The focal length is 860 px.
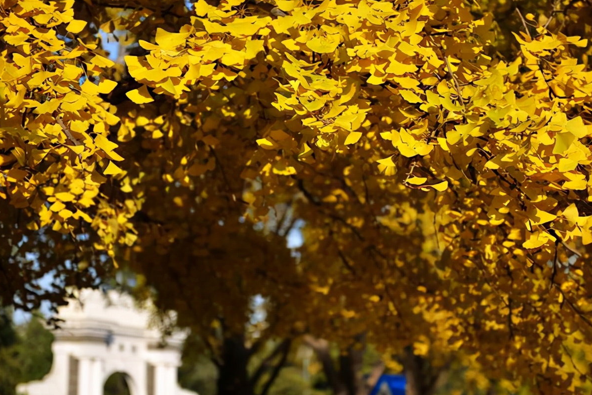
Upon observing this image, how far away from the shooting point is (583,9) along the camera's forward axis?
6130 millimetres

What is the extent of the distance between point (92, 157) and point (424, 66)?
5.67ft

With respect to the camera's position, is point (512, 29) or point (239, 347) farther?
point (239, 347)

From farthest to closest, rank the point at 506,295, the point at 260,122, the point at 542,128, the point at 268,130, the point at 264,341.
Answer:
the point at 264,341 > the point at 506,295 > the point at 260,122 > the point at 268,130 > the point at 542,128

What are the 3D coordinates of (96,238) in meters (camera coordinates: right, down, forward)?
(-1.72, 0.36, 7.38)

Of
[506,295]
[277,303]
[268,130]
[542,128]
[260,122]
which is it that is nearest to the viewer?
[542,128]

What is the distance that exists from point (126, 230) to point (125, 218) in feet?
0.78

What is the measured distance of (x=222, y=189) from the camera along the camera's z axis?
298 inches

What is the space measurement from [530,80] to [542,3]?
1833 mm

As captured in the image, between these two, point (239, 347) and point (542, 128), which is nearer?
point (542, 128)

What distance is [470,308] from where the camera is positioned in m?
7.44

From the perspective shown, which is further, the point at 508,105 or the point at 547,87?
the point at 547,87

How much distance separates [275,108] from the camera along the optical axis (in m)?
4.45

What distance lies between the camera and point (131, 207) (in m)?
6.52

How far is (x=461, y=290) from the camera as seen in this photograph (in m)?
6.82

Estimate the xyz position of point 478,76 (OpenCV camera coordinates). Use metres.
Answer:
(0.91, -0.60, 4.27)

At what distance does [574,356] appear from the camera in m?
17.2

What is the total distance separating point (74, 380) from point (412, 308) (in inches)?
441

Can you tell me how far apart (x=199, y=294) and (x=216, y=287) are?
0.71 ft

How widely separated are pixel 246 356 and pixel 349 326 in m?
6.20

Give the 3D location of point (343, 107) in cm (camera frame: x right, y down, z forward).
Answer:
(21, -40, 379)

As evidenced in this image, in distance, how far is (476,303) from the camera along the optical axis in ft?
23.5

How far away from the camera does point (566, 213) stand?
146 inches
